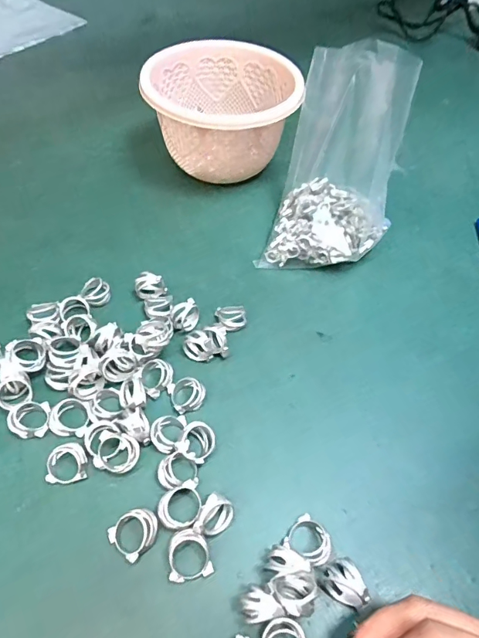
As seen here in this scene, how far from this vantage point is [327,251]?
361mm

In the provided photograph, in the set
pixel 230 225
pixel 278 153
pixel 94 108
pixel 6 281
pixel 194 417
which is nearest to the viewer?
pixel 194 417

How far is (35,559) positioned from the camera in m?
0.24

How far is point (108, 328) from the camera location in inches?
12.06

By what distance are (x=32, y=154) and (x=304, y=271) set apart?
32.2cm

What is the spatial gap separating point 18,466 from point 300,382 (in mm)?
194

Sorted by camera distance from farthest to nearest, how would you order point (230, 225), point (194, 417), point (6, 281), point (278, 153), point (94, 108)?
point (94, 108), point (278, 153), point (230, 225), point (6, 281), point (194, 417)

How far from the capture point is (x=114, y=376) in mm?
301

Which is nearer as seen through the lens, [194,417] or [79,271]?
[194,417]

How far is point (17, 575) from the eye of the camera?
0.771ft

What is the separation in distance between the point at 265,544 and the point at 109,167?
38.2cm

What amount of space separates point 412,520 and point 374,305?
0.554 feet

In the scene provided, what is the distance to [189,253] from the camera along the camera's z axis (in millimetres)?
379

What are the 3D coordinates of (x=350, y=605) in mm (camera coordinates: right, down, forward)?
(60, 154, 232)

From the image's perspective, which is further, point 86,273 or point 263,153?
point 263,153

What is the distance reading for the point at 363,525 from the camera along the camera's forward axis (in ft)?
0.85

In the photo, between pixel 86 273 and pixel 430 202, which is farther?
pixel 430 202

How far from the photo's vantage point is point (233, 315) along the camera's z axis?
329 millimetres

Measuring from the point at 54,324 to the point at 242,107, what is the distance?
0.32 metres

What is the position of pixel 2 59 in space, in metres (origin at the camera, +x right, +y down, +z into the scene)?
(-0.306, -0.336, 0.557)

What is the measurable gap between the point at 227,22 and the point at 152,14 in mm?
118

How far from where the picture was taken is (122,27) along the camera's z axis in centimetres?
64.0

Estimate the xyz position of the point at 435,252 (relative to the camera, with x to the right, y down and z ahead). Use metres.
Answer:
(0.179, -0.061, 0.394)
